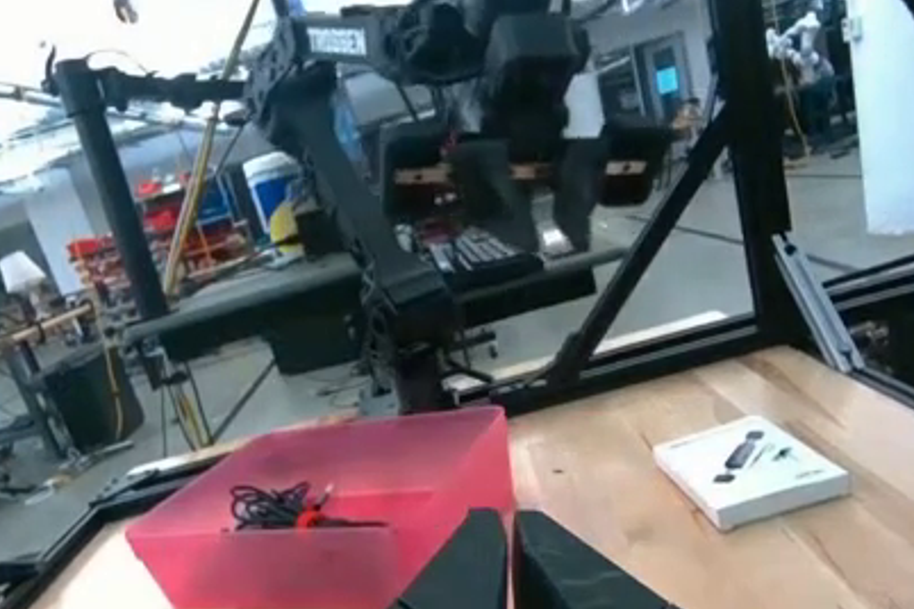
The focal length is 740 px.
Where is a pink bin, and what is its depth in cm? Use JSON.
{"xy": [417, 466], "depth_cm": 62.7}
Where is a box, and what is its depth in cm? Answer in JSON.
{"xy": [749, 473], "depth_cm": 47.6}
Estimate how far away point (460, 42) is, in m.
0.519
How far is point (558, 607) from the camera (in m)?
0.077
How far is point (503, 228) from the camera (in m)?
0.451
